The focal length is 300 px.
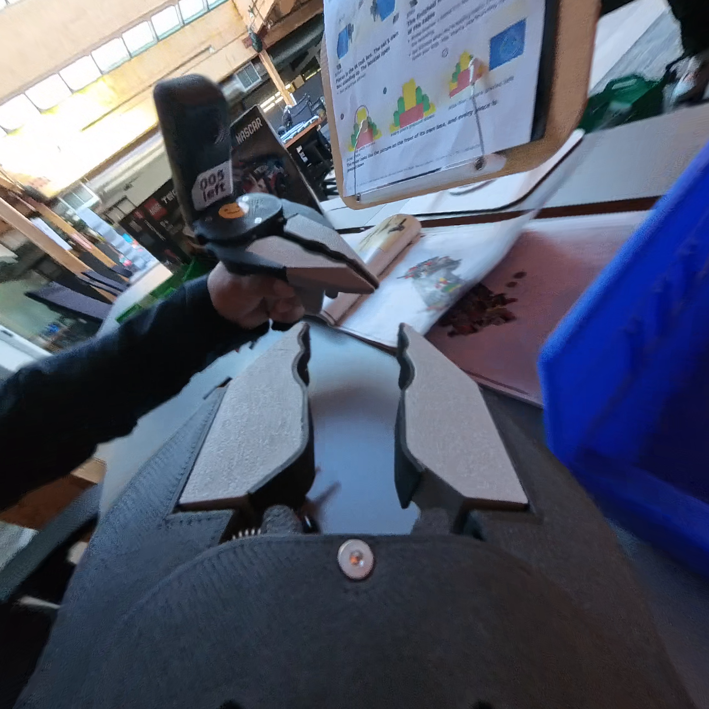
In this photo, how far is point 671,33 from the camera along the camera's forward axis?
199.5cm

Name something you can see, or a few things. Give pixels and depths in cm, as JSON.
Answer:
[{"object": "printed sheet", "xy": [433, 96], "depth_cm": 32.6}, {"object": "building-instruction booklet", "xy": [383, 245], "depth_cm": 40.0}]

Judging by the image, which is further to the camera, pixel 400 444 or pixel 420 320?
pixel 420 320

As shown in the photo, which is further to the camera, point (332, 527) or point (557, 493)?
point (332, 527)

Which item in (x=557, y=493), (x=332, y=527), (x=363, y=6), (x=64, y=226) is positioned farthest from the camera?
(x=64, y=226)

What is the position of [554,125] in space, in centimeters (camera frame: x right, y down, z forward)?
(17.4, -19.9, 25.9)

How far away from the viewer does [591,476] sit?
0.111 meters

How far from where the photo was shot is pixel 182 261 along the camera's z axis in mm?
835

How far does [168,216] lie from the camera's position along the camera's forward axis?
764mm

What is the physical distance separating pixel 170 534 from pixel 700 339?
24.4 cm

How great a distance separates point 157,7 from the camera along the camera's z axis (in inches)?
149.33

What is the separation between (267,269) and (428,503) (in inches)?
7.53

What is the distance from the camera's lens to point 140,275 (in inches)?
136.26

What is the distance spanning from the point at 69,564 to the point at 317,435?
1.630 feet

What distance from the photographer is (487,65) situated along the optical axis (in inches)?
11.03

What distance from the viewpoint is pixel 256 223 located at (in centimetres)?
23.7

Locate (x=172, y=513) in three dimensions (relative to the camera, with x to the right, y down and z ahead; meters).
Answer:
(-0.037, 0.032, 0.060)

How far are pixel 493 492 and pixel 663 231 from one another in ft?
0.401
